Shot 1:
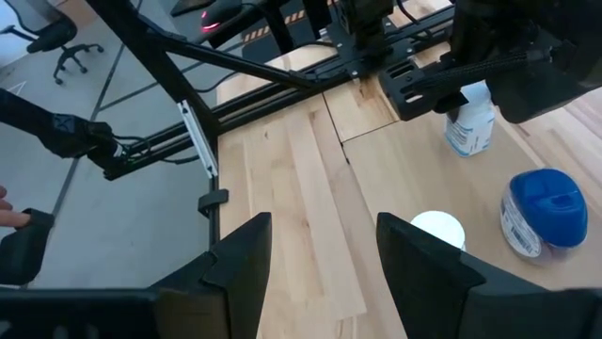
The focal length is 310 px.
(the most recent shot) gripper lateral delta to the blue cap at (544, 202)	18.1 cm to the right.
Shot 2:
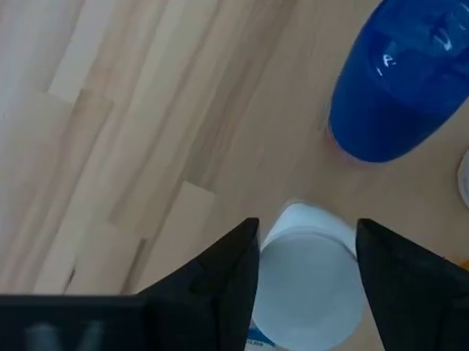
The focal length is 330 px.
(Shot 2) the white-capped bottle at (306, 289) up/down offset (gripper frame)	1.6 cm down.
